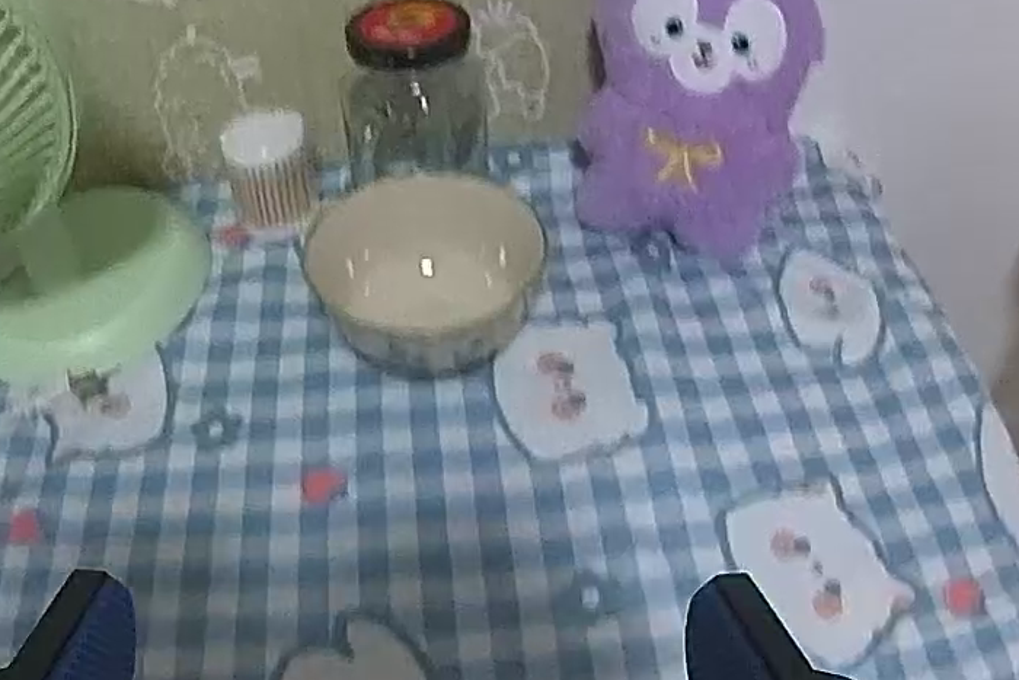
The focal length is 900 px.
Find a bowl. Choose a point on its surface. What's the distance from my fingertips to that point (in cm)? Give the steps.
Where the fingertips would meet: pixel (415, 598), depth ≈ 12.9 cm
Bowl: pixel (427, 268), depth ≈ 50.2 cm
Ahead = object depth - fingertip depth = 50.2 - 12.9 = 37.3 cm
Right of the fingertips ≈ 0.9 cm
Down from the fingertips ≈ -8.3 cm
Straight-line distance = sqrt(ahead^2 + right^2 + down^2) = sqrt(37.3^2 + 0.9^2 + (-8.3)^2) = 38.2 cm
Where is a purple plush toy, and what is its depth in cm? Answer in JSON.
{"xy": [702, 19], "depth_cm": 46.5}
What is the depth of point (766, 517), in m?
0.412
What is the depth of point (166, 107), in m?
0.584
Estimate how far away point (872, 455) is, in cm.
43.0
